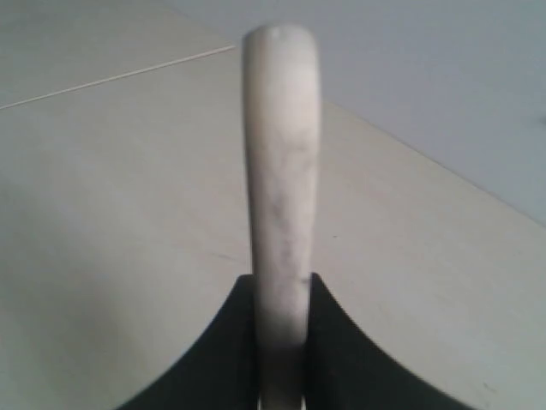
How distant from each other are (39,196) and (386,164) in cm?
43.4

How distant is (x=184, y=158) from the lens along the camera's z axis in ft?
1.746

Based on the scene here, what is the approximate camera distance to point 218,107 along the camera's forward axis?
62.6cm

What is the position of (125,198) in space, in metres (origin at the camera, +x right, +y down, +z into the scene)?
(-0.163, -0.007, 0.469)

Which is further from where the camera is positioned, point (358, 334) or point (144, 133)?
point (144, 133)

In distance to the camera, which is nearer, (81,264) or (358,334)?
(358,334)

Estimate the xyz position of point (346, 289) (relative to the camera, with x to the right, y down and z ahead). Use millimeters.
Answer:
(74, 85, 430)

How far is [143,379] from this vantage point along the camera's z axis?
341mm

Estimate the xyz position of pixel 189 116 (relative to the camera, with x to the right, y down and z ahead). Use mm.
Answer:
(-120, -127, 598)

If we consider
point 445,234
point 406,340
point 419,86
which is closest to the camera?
point 406,340

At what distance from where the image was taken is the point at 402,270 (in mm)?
459

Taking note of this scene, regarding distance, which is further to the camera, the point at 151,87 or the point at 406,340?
the point at 151,87

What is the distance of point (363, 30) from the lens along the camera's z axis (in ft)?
1.927

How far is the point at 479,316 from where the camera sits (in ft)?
1.418

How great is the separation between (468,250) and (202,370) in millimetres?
487

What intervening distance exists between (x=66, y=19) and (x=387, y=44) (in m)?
0.566

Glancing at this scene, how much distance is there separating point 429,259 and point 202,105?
0.379 m

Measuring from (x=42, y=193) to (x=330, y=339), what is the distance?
0.455m

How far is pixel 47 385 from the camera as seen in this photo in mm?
328

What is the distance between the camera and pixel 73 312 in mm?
370

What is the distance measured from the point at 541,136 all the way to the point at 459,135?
94 millimetres

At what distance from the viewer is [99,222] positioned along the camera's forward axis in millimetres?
440

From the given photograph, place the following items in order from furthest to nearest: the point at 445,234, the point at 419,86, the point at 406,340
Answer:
the point at 419,86
the point at 445,234
the point at 406,340
